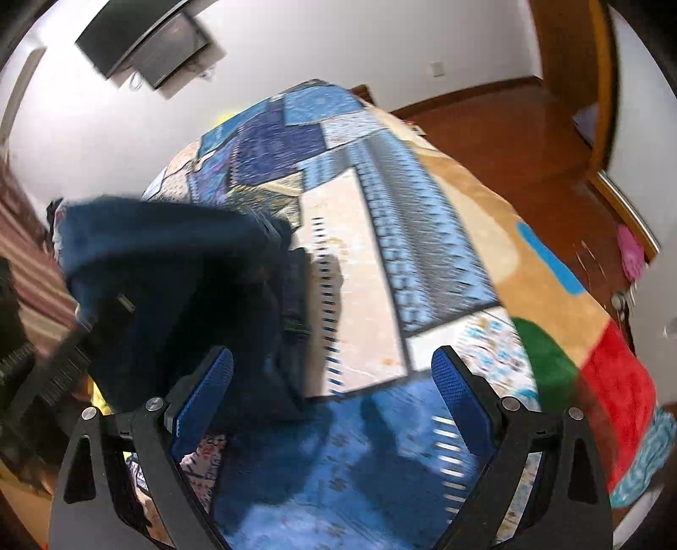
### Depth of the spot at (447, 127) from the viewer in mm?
In camera coordinates, the spot at (447, 127) has a depth of 1146mm.

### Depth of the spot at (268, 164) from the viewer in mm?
In camera coordinates, the spot at (268, 164) has a depth of 502mm.

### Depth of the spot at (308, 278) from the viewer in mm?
In camera coordinates, the spot at (308, 278) has a depth of 285mm.

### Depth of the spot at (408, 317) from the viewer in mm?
In camera coordinates, the spot at (408, 317) has a depth of 201mm.

